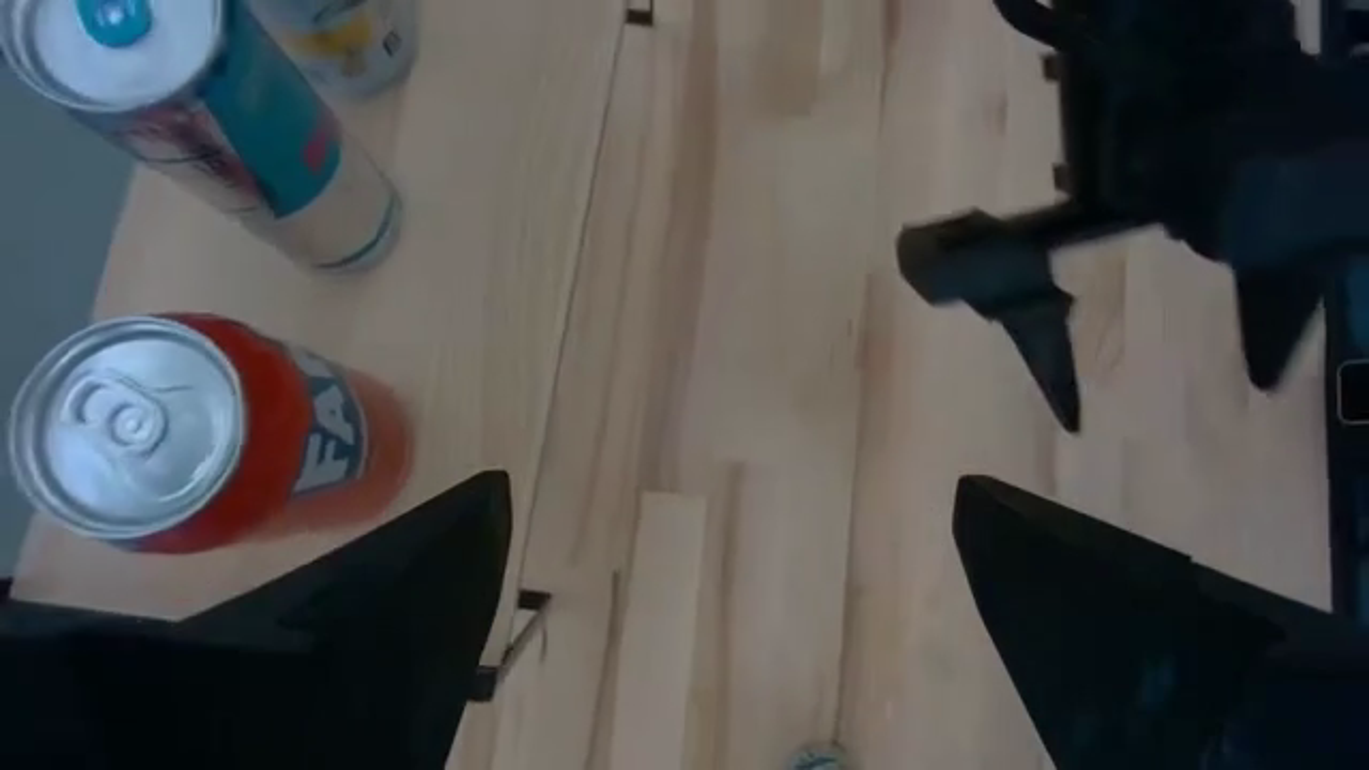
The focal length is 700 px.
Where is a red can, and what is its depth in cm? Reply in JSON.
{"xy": [197, 430], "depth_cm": 16.8}
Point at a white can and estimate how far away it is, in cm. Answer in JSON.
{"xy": [349, 39], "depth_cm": 27.1}
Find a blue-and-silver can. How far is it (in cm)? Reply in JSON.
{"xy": [167, 71], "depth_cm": 16.8}
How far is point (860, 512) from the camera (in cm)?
44.6
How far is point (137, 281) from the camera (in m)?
0.286
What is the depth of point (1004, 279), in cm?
24.2
